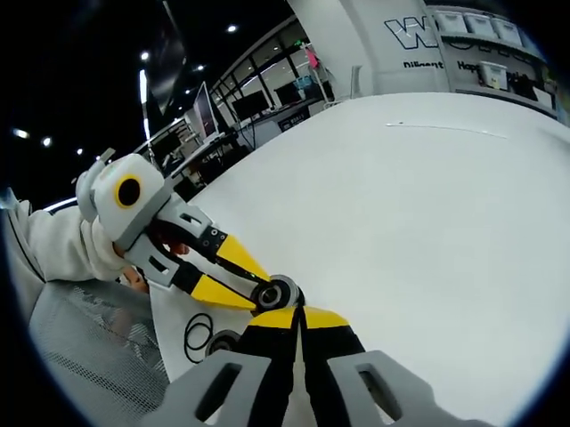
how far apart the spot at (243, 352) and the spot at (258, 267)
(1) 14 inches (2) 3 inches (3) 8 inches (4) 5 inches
(2) 3 inches
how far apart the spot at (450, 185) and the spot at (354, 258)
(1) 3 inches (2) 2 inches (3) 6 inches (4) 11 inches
(3) 6 inches
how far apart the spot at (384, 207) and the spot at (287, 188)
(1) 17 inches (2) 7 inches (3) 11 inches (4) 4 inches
(2) 7 inches
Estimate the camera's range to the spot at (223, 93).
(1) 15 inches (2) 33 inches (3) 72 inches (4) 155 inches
(4) 155 inches
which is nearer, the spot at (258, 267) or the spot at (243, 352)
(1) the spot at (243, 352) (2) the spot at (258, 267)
(1) the spot at (243, 352)
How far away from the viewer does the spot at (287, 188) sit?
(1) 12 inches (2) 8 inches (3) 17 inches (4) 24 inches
(1) 12 inches
